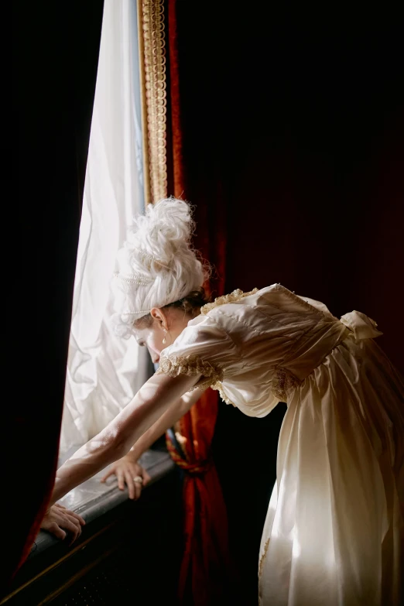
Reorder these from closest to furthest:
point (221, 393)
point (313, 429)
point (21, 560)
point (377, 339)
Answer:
point (21, 560)
point (313, 429)
point (221, 393)
point (377, 339)

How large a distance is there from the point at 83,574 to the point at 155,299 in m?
0.74

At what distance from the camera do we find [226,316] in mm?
1090

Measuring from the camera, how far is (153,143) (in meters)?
1.50

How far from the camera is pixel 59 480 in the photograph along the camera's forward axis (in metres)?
1.02

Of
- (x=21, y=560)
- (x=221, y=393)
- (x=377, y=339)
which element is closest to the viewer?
(x=21, y=560)

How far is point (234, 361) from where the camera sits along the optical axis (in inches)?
42.4

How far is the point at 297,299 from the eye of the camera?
1.20 metres

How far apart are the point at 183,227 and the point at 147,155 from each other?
0.34 meters

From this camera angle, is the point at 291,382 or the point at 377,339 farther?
the point at 377,339

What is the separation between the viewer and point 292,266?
6.68 ft

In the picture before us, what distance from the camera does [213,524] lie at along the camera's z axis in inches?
62.7

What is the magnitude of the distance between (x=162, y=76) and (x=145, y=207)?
1.35 ft

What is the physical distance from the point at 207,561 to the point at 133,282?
978mm

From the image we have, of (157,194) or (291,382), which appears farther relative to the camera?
(157,194)

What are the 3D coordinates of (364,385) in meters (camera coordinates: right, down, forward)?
(0.40, 0.20, 1.15)

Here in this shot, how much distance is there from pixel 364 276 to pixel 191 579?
132cm

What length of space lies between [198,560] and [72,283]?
3.66 feet

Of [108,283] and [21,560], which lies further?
[108,283]

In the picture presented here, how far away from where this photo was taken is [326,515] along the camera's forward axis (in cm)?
108

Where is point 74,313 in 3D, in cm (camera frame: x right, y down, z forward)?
(-37, 3, 137)

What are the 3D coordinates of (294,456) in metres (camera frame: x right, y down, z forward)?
(0.23, 0.38, 1.14)

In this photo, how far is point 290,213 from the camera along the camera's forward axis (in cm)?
202
